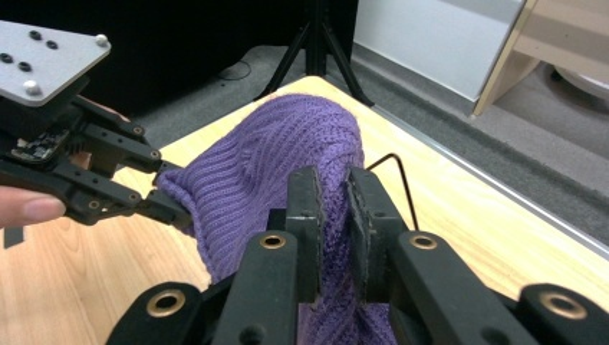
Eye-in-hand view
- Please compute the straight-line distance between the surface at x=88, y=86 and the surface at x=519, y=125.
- 1.79 m
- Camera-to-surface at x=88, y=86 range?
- 1.22 m
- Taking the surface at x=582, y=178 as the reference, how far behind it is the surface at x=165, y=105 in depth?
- 0.41 m
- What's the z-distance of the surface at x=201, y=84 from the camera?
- 1.66 m
